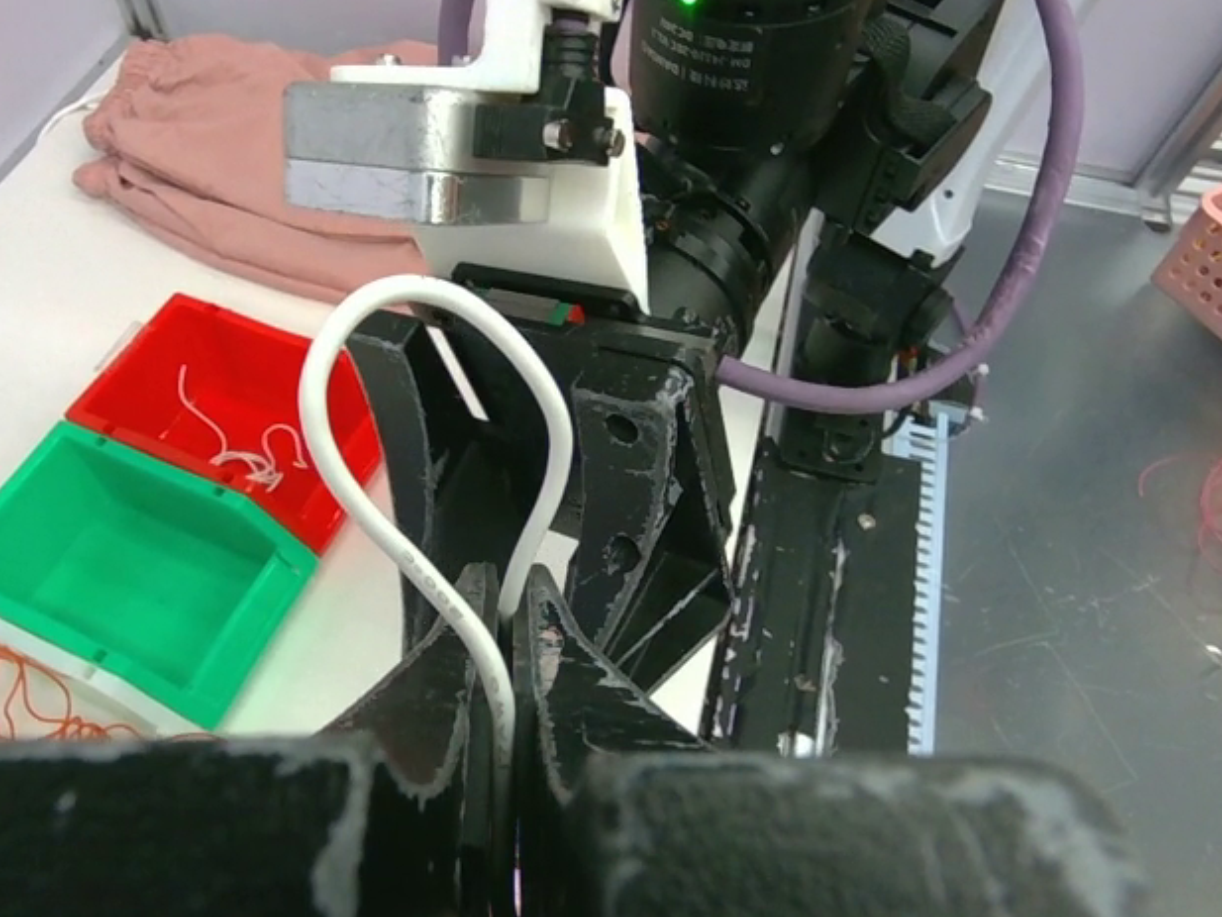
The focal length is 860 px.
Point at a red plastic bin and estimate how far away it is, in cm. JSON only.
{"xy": [240, 357], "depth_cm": 60.3}
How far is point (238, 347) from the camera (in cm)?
59.7
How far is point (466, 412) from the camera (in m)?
0.22
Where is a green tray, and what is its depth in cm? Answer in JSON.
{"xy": [117, 553], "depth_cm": 57.0}
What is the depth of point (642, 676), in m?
0.23
